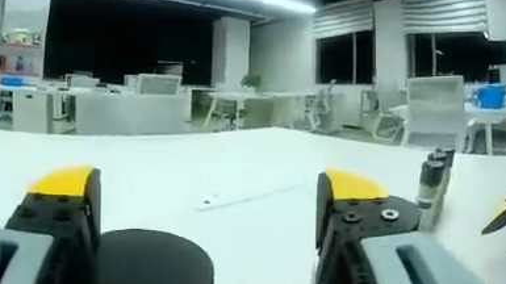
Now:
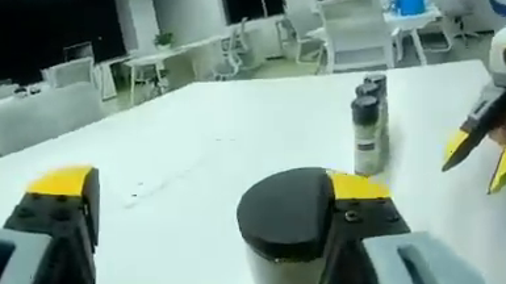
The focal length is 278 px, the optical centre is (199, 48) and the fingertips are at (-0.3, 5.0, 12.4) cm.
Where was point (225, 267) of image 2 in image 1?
[283, 282]
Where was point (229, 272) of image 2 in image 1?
out of view
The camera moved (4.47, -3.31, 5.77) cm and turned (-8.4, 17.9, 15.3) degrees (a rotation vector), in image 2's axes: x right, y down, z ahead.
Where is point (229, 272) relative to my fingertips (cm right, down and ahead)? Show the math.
Match in image 1: out of view, so can't triangulate
Depth: about 21.9 cm
Right of the camera: about 3.1 cm
Down from the camera: about 23.4 cm
From the fingertips = (right, down, depth) - fingertips = (3.1, 23.4, 21.9) - (-0.3, 5.0, 12.4) = (3.4, 18.4, 9.5) cm
Between the fingers? no
